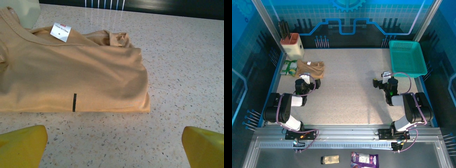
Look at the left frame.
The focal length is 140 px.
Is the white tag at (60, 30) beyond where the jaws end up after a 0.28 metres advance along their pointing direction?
no
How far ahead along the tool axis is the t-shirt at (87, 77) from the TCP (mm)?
86 millimetres
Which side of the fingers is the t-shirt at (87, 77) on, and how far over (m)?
0.033 metres to the left
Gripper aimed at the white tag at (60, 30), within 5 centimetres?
no
